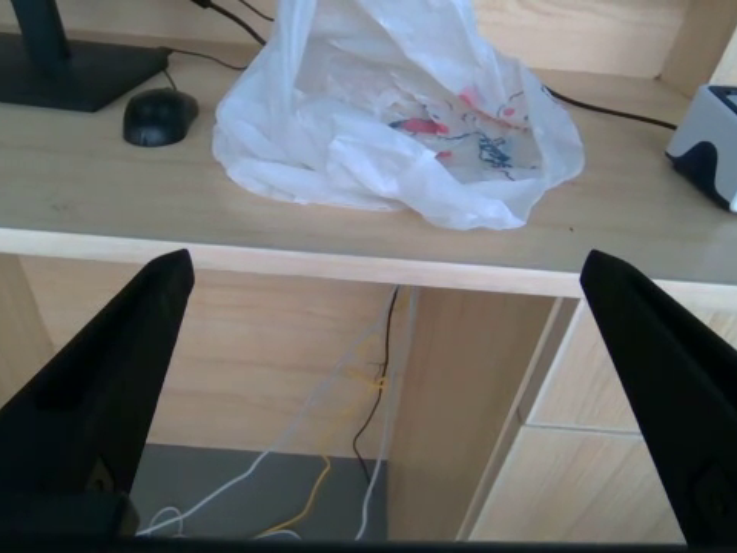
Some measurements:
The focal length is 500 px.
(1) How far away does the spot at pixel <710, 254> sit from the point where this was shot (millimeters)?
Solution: about 346mm
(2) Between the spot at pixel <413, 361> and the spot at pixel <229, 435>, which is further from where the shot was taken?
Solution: the spot at pixel <229, 435>
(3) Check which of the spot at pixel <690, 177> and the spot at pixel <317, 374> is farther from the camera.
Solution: the spot at pixel <317, 374>
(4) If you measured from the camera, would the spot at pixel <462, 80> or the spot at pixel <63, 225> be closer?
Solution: the spot at pixel <63, 225>
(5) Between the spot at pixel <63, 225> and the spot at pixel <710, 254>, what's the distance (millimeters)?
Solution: about 423mm
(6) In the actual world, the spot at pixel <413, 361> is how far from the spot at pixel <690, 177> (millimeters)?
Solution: about 544mm
